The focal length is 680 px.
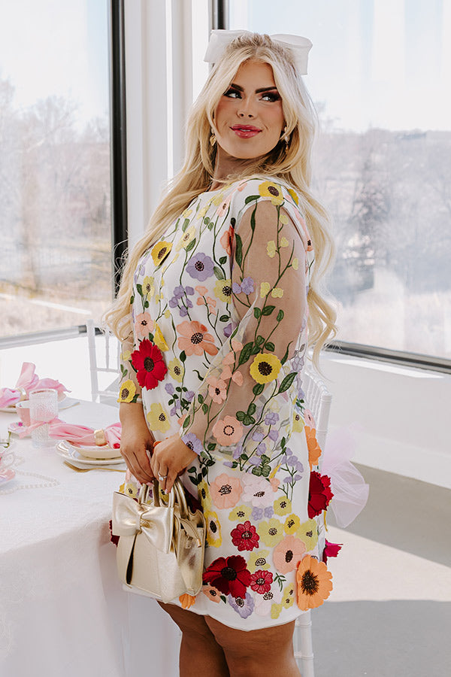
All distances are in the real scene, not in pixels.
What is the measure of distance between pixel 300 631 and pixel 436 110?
2.69 m

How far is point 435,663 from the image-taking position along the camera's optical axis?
1.98 m

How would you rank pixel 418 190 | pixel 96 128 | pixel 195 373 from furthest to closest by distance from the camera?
pixel 96 128 > pixel 418 190 > pixel 195 373

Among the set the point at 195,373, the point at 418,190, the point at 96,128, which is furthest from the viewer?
the point at 96,128

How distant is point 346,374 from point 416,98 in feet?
4.77

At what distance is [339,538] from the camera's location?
280cm

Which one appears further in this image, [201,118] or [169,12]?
[169,12]

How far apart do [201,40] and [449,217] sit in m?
1.79

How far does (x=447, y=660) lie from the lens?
1994 mm

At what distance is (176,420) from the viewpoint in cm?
121

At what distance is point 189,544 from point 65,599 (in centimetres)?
25

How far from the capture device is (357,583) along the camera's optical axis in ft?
8.01

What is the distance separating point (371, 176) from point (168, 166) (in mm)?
1219

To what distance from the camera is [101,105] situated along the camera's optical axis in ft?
13.7

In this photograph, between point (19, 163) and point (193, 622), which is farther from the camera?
point (19, 163)

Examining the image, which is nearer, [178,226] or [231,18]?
[178,226]

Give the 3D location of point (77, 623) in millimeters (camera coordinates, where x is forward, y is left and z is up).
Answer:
(1215, 263, -505)

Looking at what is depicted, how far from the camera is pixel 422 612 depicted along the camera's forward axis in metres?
2.24

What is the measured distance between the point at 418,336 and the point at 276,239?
8.84 ft

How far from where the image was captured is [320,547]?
1260 mm

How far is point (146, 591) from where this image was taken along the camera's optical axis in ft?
3.87

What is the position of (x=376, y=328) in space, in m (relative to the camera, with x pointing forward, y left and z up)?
(3.78, -0.83, 0.06)

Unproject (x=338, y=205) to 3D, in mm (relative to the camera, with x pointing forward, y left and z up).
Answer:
(3863, -638, 748)
